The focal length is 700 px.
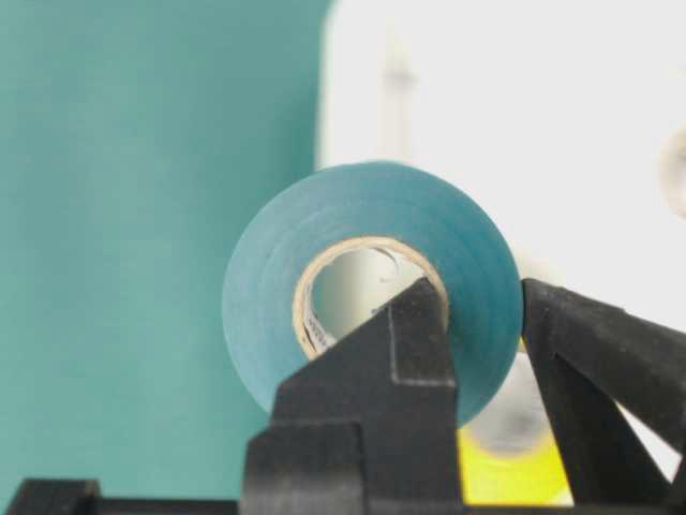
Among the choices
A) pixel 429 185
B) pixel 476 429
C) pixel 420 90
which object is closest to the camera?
pixel 429 185

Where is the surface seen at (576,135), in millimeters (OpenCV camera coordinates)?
(90, -50, 263)

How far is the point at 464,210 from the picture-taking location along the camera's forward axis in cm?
15.4

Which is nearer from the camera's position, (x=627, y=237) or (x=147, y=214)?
(x=147, y=214)

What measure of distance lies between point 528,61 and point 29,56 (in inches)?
6.90

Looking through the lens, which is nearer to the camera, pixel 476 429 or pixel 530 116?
pixel 476 429

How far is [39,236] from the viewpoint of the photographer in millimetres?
222

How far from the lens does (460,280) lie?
0.508 feet

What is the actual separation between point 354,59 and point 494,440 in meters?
0.13

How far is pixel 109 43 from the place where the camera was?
233mm

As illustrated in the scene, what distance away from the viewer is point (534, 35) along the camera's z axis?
251 millimetres

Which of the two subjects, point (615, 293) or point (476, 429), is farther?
point (615, 293)

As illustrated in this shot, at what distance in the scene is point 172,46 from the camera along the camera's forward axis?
0.777ft

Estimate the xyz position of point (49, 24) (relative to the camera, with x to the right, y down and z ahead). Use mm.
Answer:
(-95, -80, 229)

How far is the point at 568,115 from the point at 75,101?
0.18 meters

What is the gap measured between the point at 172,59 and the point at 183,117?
20 mm

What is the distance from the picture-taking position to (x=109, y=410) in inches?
8.70

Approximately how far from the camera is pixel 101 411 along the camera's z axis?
22.0 cm

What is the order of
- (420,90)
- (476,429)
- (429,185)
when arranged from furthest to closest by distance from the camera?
1. (420,90)
2. (476,429)
3. (429,185)

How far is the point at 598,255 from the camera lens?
0.26 metres

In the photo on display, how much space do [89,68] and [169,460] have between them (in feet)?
0.43

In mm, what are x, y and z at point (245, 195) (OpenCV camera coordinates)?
(-32, -24, 237)

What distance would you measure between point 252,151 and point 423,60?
0.07m
